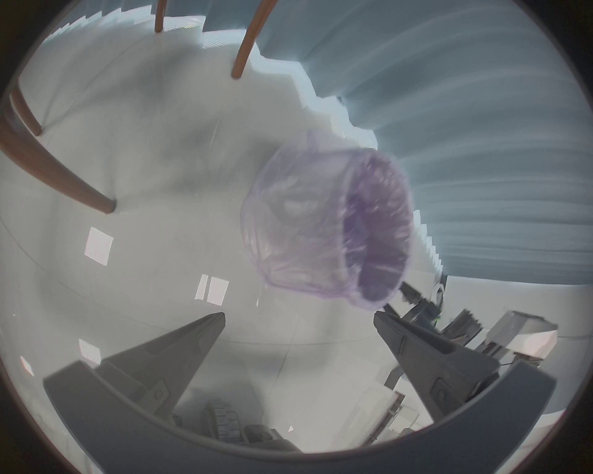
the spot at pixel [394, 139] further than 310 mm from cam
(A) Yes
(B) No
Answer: A
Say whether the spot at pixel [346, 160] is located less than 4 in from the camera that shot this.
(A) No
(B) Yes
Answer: A
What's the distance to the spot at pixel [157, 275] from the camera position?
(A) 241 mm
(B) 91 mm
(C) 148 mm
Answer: A
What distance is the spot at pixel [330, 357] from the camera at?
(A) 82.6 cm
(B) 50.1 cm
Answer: B
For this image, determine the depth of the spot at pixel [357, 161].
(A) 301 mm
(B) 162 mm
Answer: B
